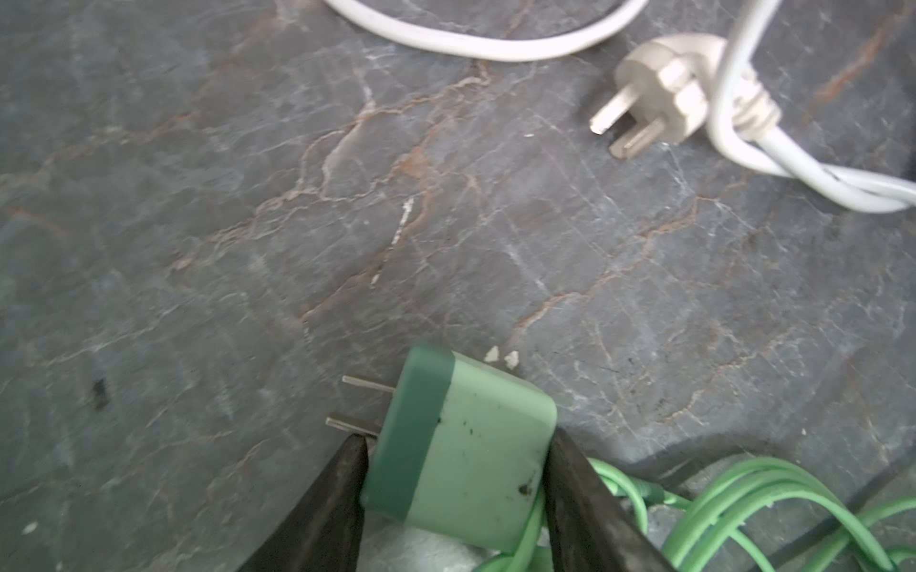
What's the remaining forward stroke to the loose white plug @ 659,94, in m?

0.060

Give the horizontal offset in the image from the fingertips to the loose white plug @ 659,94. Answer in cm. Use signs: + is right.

7.0

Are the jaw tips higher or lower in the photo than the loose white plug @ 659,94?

lower

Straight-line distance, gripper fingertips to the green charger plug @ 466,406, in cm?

2.1

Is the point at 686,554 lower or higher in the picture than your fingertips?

lower

